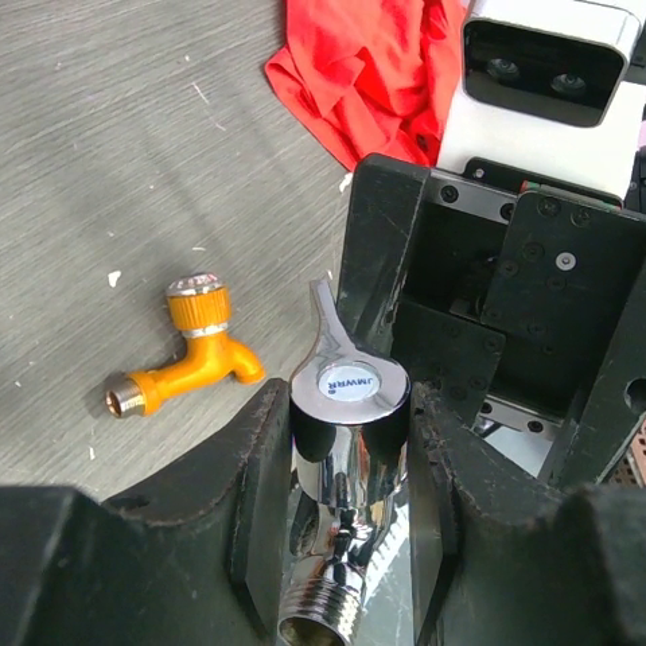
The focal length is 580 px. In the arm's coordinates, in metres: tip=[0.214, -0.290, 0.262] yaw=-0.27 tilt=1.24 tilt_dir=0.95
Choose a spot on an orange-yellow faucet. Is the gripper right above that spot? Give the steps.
Orange-yellow faucet: at (220, 357)
Where the gripper would land: (34, 427)
Offset right in the image ≈ 0.099 m
Offset up in the image ≈ 0.047 m
Image right, in the arm's axes = (cos(yaw), sin(yaw)) = (cos(-0.27), sin(-0.27)) = (0.964, -0.267)
Image up, in the arm's axes = (-sin(yaw), cos(yaw)) = (0.267, 0.964)
Move = offset right · image right + offset up · image up = 0.099 · (0.964, -0.267) + 0.047 · (0.267, 0.964) = (0.108, 0.019) m
Target = tip + move = (0.214, -0.290) + (0.108, 0.019) = (0.322, -0.271) m
Distance to move = √(0.108² + 0.019²) = 0.110 m
Lined up (within 0.02 m)? 0.110 ≥ 0.02, so no
